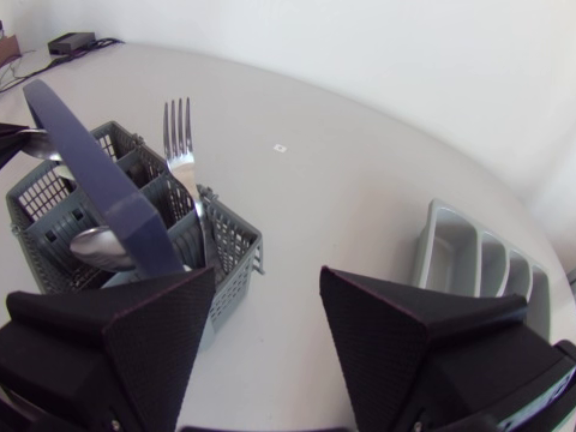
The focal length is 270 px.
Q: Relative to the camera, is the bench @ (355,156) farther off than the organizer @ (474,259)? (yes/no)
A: Yes.
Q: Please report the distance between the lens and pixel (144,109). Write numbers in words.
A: Four hundred forty-eight millimetres.
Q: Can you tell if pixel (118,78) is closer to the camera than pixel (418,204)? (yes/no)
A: No.
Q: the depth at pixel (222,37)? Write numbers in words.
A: Five hundred ninety-one millimetres.
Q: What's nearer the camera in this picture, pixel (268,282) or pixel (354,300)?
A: Pixel (354,300).
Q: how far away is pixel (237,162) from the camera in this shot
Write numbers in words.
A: Three hundred ninety-seven millimetres.
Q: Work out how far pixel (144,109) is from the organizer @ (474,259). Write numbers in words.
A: Six hundred four millimetres.
